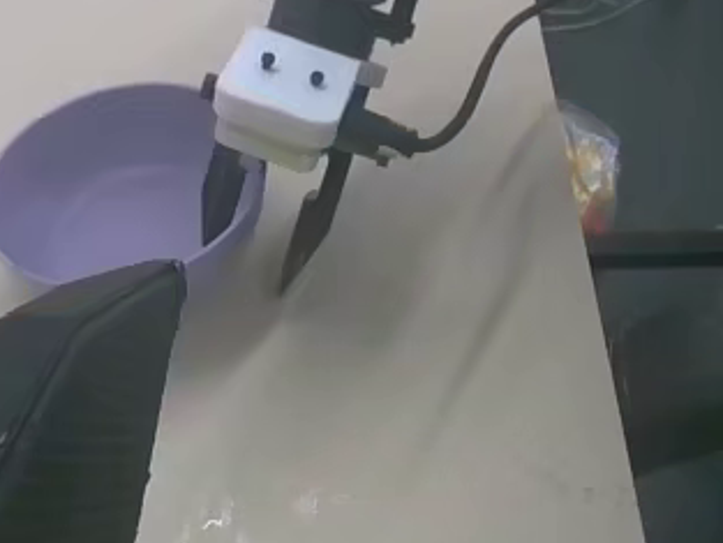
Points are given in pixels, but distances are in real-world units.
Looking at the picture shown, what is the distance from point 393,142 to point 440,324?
0.092m

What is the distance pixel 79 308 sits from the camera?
0.262 ft

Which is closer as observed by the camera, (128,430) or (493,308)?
(128,430)

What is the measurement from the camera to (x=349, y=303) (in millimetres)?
430

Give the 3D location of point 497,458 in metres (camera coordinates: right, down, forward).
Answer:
(0.058, 0.079, 0.383)

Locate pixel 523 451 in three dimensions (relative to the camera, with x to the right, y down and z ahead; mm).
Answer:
(69, 76, 384)

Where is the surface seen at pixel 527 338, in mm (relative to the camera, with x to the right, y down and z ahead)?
(76, 30, 413)

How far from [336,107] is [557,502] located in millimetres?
182

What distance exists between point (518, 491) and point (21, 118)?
33.2cm

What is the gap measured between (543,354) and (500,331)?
0.076 ft

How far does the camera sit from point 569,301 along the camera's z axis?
421 mm

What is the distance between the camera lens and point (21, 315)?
3.23 inches

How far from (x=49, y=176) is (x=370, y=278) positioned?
16.0 cm

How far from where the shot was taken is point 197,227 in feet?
1.466

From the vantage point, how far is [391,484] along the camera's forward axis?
37.8 cm

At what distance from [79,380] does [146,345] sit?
0.051ft

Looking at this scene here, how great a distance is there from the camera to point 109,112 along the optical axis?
0.449 m

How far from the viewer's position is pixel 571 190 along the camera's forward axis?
461 millimetres

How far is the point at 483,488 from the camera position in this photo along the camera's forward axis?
0.376 meters

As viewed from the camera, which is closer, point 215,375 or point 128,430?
point 128,430
